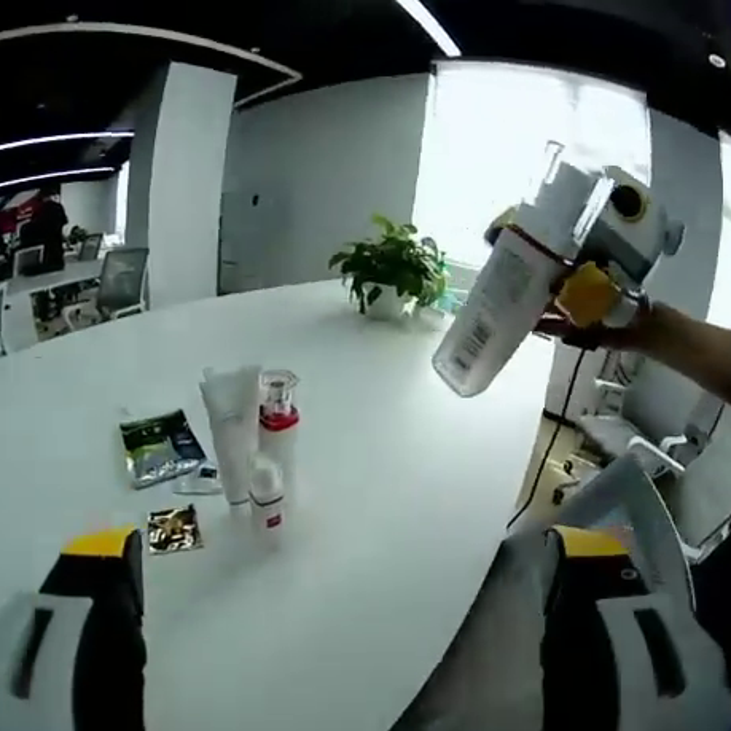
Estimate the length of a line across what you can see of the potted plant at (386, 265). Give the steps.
Actual size ≈ 31.1 cm
Edge pixels: (361, 240), (426, 305)
Apparent size = √((426 - 361)² + (305 - 240)²) = 92 px
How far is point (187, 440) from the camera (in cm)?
45.6
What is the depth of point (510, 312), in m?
0.119
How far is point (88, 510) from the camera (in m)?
0.304
